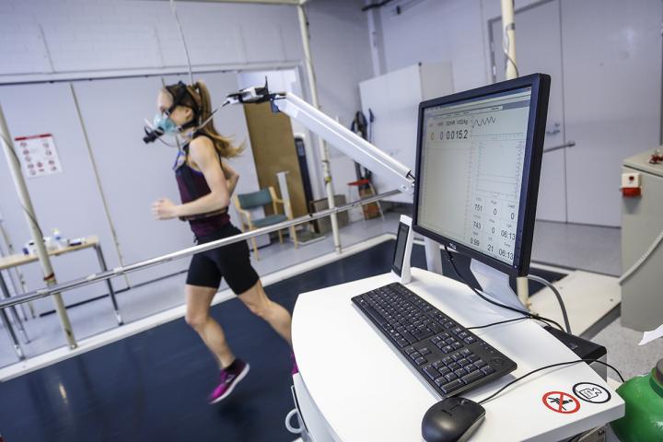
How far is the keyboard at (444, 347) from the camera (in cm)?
76.2
